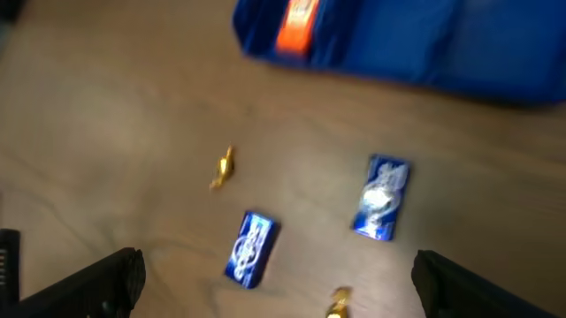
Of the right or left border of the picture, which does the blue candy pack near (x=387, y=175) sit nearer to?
Right.
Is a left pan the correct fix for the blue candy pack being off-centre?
No.
